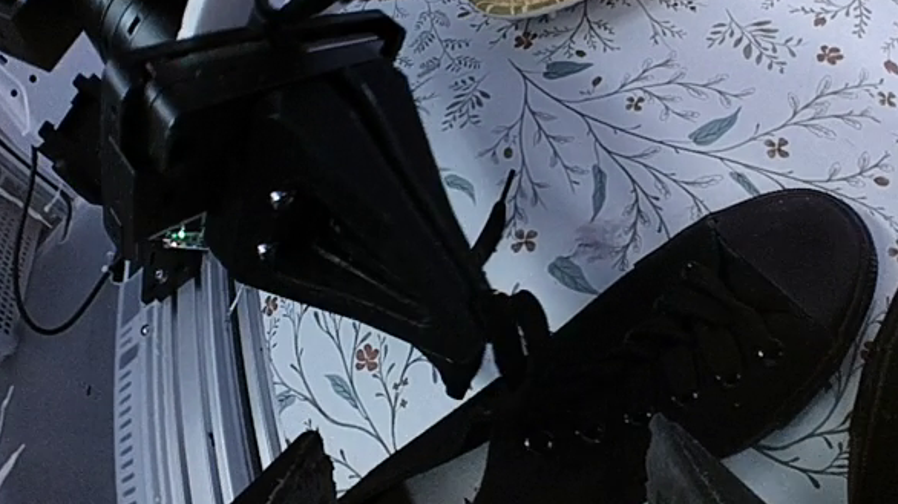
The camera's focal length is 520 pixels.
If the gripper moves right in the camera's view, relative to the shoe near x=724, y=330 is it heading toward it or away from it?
Toward it
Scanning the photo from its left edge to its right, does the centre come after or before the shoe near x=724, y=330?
Before
